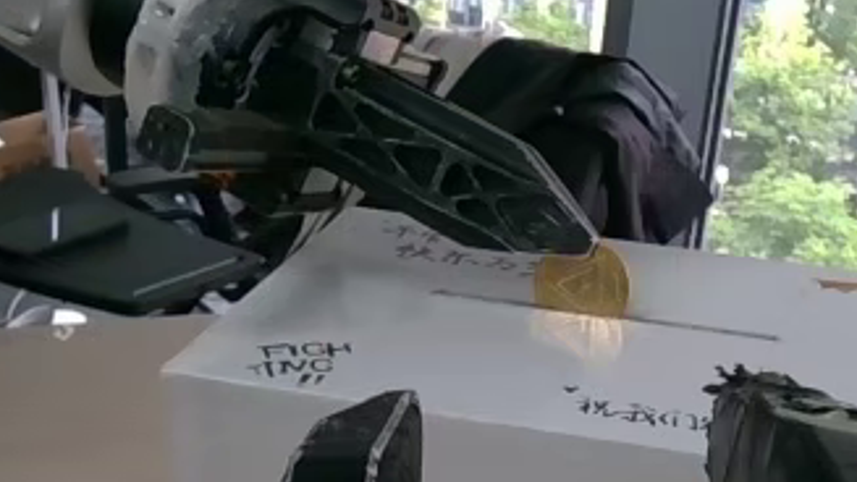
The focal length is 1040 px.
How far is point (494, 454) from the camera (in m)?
0.201
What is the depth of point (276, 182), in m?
0.270
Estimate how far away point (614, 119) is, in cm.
88.8
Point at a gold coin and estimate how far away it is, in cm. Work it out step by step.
Pixel: (583, 286)
Opposite edges: (539, 271), (629, 286)
Size in the image = sqrt((629 - 539)**2 + (286 - 271)**2) = 91 px
True size ~ 2.3 cm
Depth = focal length * true size / size in the image = 1040 * 2.3 / 91 = 26.3 cm
